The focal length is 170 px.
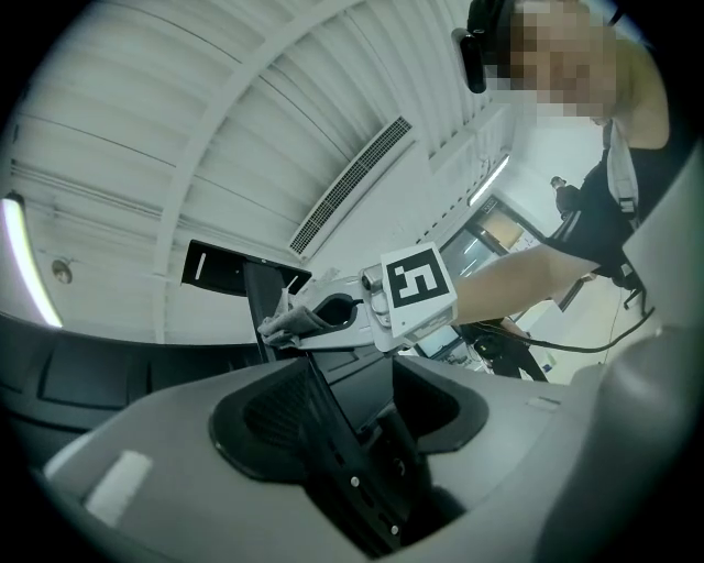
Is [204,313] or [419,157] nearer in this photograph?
[419,157]

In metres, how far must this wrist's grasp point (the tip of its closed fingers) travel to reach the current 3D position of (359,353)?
0.403

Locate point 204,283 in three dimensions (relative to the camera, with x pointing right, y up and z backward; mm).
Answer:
(-288, -11, -261)

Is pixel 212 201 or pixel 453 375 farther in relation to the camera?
pixel 212 201

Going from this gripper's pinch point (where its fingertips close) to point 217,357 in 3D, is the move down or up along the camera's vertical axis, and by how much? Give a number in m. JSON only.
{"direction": "down", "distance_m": 0.079}

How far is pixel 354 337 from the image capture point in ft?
0.586

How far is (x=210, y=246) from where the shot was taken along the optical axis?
0.716 feet

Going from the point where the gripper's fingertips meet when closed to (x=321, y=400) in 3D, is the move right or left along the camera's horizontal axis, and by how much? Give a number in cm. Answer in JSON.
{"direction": "left", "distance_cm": 4.5}

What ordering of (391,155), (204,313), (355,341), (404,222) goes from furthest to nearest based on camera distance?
(404,222) > (204,313) > (391,155) > (355,341)

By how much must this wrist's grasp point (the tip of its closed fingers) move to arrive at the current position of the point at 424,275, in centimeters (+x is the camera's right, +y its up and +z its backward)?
(6.0, 5.5, -4.0)

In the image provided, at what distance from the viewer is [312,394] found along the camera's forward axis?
17.6cm

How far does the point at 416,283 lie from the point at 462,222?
13.237 ft

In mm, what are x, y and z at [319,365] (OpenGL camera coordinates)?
(-72, -196, -340)

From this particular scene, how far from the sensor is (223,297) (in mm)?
1512

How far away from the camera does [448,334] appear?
305.0 cm

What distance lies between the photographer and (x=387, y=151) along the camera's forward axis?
1045mm

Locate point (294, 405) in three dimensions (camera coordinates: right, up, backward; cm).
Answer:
(-4.0, -8.8, -9.5)

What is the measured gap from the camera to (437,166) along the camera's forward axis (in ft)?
5.347

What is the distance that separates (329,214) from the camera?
126.8 centimetres

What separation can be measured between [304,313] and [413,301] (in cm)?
11.3

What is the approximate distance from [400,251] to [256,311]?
0.662 ft

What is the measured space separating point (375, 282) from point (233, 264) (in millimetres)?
258

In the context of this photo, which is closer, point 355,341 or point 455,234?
point 355,341

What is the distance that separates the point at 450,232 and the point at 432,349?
253.2 cm

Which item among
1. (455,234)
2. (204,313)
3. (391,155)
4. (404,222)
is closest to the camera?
(391,155)

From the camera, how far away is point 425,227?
9.807ft

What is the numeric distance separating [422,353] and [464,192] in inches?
135.77
